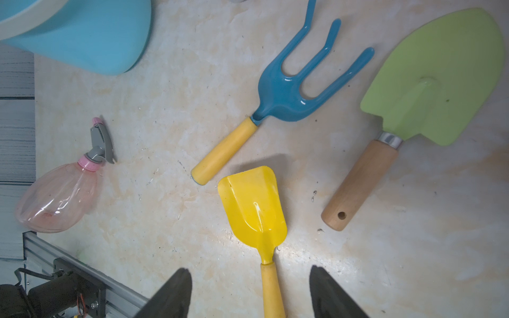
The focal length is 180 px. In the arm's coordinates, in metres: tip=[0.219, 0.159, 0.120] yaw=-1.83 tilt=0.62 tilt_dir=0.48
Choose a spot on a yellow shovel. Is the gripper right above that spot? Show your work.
Yellow shovel: pixel (248, 190)
Where the gripper would land: (295, 215)
Error right in the picture ≈ -0.049 m
Error up in the picture ≈ 0.024 m
Picture right, in the arm's axes = (cos(yaw), sin(yaw)) = (cos(-1.83), sin(-1.83)) = (-0.256, -0.967)
Picture up, in the arm's axes = (-sin(yaw), cos(yaw)) = (0.967, -0.256)
Move = error right × picture right + error up × picture up = -0.049 × (-0.256, -0.967) + 0.024 × (0.967, -0.256) = (0.036, 0.041) m
Target = tip + move = (0.219, 0.159) + (0.036, 0.041) = (0.255, 0.200) m
Distance to move = √(0.036² + 0.041²) = 0.055 m
Lined up (within 0.02 m)? 0.055 ≥ 0.02, so no
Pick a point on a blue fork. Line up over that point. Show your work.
Blue fork: pixel (283, 104)
Where the gripper would land: (295, 215)
Error right in the picture ≈ -0.011 m
Error up in the picture ≈ 0.111 m
Picture right, in the arm's axes = (cos(yaw), sin(yaw)) = (cos(-1.83), sin(-1.83)) = (-0.256, -0.967)
Picture up, in the arm's axes = (-sin(yaw), cos(yaw)) = (0.967, -0.256)
Move = error right × picture right + error up × picture up = -0.011 × (-0.256, -0.967) + 0.111 × (0.967, -0.256) = (0.110, -0.018) m
Target = tip + move = (0.219, 0.159) + (0.110, -0.018) = (0.329, 0.141) m
Distance to move = √(0.110² + (-0.018)²) = 0.111 m
Lined up before moving (within 0.02 m)? 0.111 ≥ 0.02, so no
